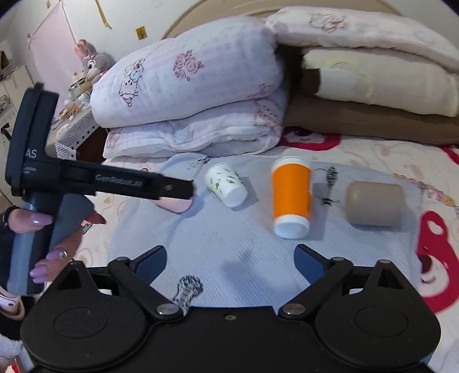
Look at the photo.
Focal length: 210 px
the white cup real width (m): 0.060
the white cup maximum length (m): 0.102
the white cup range from camera (m): 0.417
